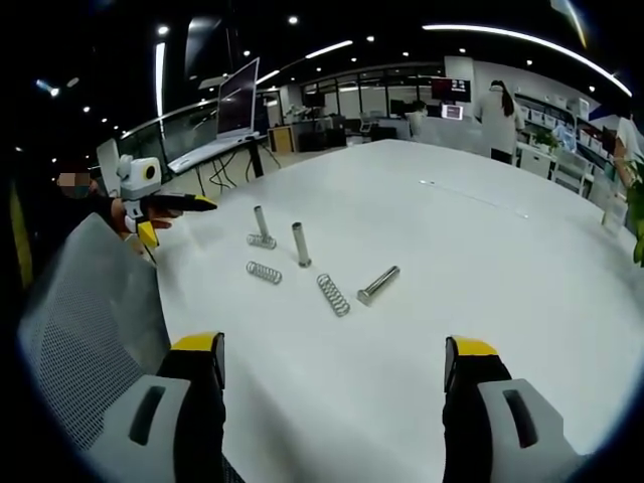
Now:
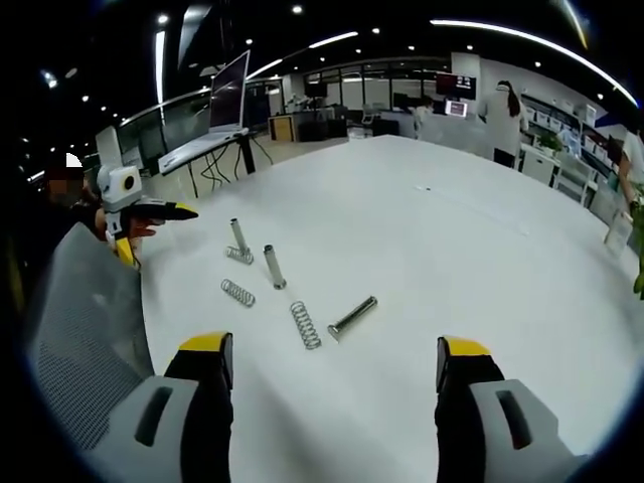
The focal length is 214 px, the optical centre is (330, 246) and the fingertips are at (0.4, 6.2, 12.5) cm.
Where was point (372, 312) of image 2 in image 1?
[396, 279]
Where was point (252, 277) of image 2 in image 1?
[276, 258]
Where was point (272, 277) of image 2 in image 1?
[297, 255]
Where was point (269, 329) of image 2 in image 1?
[297, 301]
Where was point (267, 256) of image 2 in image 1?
[295, 232]
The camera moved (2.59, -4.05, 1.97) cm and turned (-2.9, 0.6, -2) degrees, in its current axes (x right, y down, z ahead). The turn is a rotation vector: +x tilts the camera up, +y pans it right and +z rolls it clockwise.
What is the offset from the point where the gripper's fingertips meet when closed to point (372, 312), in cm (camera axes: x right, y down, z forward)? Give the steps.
Same point in image 1: (396, 279)
Lens distortion: small
Corrected for the turn = (396, 279) rotated by (2.9, -0.6, 2) degrees = (392, 270)
Disparity in y = 270 - 312 = -42 px
Pixels from centre = 270 - 246 = 24 px
Depth = (focal length * move down - pixels from centre * move ahead) / disparity = (214 * (-4.05) - 24 * 1.97) / (-42) = (-866.7 - 47.28) / (-42) = -913.98 / (-42) = 21.8 cm
Right of the camera ≈ 4.5 cm
Down from the camera ≈ 7.1 cm
From the fingertips = (right, down, depth) - fingertips = (4.5, 7.1, 21.8) - (0.4, 6.2, 12.5) = (4.1, 0.9, 9.3) cm
Would the fingertips close on that exact spot? no
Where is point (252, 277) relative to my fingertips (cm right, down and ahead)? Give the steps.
Same point in image 1: (276, 258)
Lens distortion: small
Corrected for the turn = (276, 258) rotated by (2.9, -0.6, 2) degrees = (273, 245)
Disparity in y = 245 - 277 = -32 px
Pixels from centre = 245 - 246 = -1 px
Depth = (focal length * move down - pixels from centre * move ahead) / disparity = (214 * (-4.05) - (-1) * 1.97) / (-32) = (-866.7 - (-1.97)) / (-32) = -864.73 / (-32) = 27.0 cm
Right of the camera ≈ -10.5 cm
Down from the camera ≈ 4.1 cm
From the fingertips = (right, down, depth) - fingertips = (-10.5, 4.1, 27.0) - (0.4, 6.2, 12.5) = (-10.9, -2.1, 14.5) cm
Would the fingertips close on that exact spot? no
